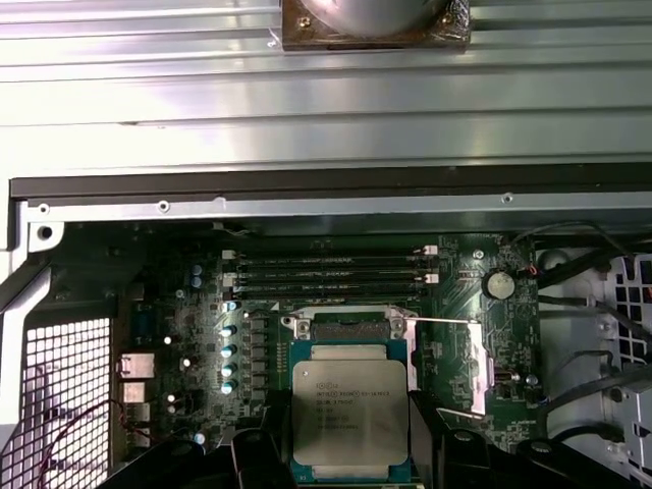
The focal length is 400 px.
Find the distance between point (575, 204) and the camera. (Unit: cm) 16 centimeters.
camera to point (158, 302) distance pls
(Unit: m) 0.31 meters.
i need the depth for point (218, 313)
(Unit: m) 0.31 meters.
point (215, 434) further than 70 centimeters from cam No.
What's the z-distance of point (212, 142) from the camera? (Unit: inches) 13 inches.
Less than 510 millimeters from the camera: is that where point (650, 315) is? Yes.
